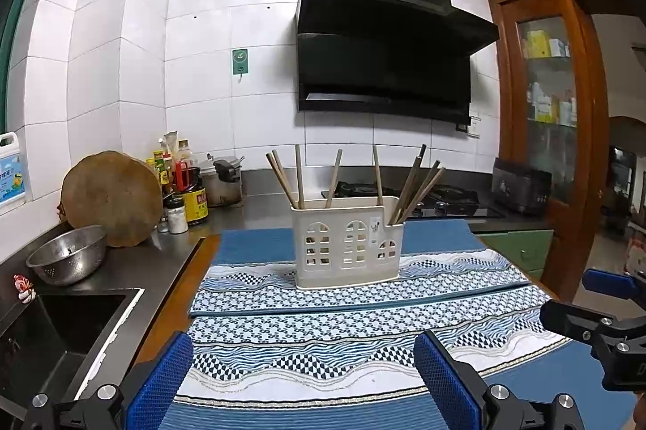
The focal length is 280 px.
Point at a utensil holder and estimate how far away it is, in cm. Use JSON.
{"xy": [345, 246], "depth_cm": 44.7}
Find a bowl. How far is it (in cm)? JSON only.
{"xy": [72, 255], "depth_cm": 49.6}
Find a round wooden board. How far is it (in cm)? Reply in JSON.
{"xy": [112, 191], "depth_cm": 65.9}
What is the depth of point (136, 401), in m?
0.064
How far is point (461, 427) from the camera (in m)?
0.063
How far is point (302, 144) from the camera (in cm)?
121.0
